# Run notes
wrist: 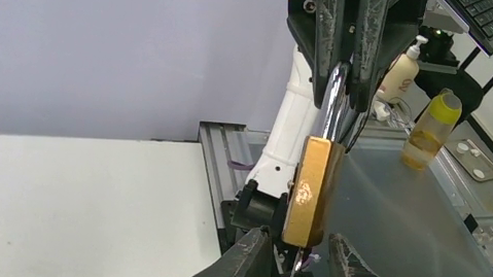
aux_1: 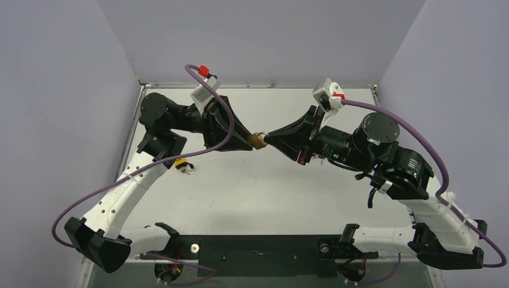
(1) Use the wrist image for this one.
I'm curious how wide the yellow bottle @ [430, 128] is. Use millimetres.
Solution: 75 millimeters
